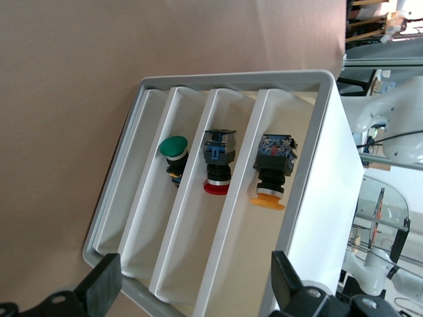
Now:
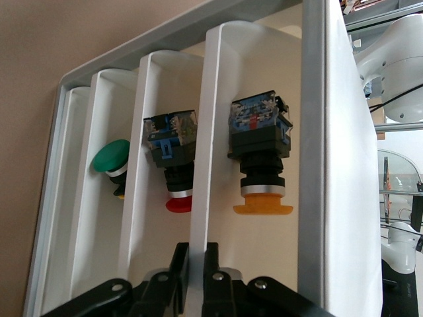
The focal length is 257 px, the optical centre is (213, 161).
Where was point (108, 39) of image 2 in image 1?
[177, 52]
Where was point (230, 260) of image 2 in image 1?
[239, 231]
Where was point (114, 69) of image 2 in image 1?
[187, 88]
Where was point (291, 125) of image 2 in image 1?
[296, 157]
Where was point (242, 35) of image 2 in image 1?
[279, 97]
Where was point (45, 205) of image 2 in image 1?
[115, 167]
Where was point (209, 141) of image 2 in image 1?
[246, 157]
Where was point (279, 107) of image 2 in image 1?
[291, 146]
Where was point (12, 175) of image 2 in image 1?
[99, 142]
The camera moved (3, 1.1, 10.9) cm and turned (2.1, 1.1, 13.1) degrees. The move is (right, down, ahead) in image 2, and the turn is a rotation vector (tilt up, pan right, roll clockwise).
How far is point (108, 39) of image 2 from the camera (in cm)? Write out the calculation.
Same point in image 1: (177, 52)
Lens distortion: small
Corrected for the turn = (177, 52) rotated by (-2.1, -1.1, -13.1) degrees = (150, 74)
Shift in x = 150 - 108 = 42 px
Pixels from centre = 150 - 213 = -63 px
Depth = (focal length * move right - pixels from centre * move ahead) / shift = (257 * 3 - (-63) * 10.9) / 42 = (771 - (-686.7)) / 42 = 1457.7 / 42 = 34.7 cm
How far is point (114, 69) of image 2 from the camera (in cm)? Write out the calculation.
Same point in image 1: (187, 88)
Lens distortion: small
Corrected for the turn = (187, 88) rotated by (-2.1, -1.1, -13.1) degrees = (168, 106)
Shift in x = 168 - 114 = 54 px
Pixels from centre = 168 - 213 = -45 px
Depth = (focal length * move right - pixels from centre * move ahead) / shift = (257 * 3 - (-45) * 10.9) / 54 = (771 - (-490.5)) / 54 = 1261.5 / 54 = 23.4 cm
